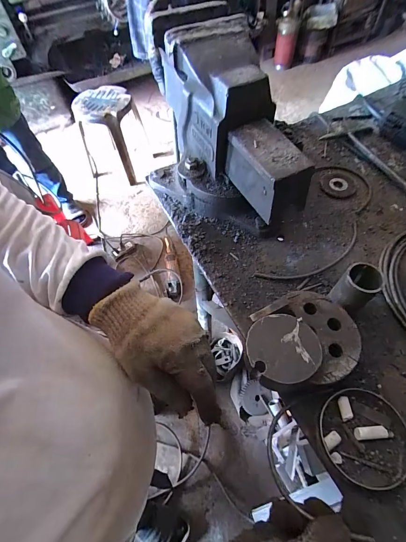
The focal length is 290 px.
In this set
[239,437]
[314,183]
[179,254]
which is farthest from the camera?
[179,254]

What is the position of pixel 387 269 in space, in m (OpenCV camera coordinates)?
(0.268, -0.002, 0.416)

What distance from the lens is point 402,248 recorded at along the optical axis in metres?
0.43

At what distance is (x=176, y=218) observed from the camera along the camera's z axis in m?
0.48

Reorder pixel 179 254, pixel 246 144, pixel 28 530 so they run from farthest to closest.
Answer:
pixel 179 254
pixel 246 144
pixel 28 530

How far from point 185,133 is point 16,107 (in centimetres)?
113.2

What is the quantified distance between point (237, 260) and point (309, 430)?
0.23m

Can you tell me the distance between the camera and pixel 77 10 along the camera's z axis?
1.80 metres

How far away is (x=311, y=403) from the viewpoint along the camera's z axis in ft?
1.07

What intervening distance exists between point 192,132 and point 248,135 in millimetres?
108

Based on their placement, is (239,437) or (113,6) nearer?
(239,437)

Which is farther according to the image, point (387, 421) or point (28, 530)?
point (387, 421)

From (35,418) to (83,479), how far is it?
0.06 m

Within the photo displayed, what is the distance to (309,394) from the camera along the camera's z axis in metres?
0.33

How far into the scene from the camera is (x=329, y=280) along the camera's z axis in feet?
1.35

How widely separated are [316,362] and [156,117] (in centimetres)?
237.5

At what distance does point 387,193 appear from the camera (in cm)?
49.8

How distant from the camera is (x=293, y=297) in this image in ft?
1.16

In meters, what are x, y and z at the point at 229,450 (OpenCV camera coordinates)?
(0.097, 0.656, 1.049)

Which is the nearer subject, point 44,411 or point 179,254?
point 44,411

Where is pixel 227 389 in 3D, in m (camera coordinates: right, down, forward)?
(0.099, 0.476, 1.152)

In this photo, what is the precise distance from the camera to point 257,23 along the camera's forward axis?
7.128ft

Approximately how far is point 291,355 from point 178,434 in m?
0.98
